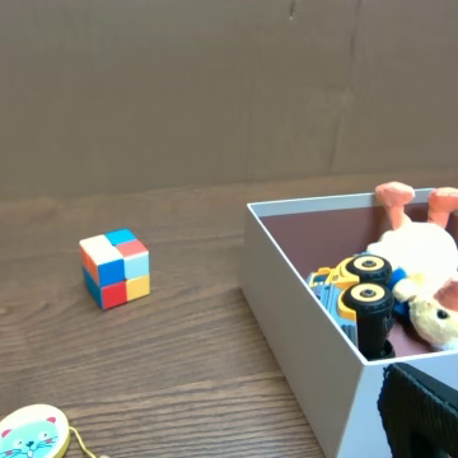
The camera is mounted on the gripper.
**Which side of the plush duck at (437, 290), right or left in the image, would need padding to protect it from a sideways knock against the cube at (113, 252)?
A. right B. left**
B

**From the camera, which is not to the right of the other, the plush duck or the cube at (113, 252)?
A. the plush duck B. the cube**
B

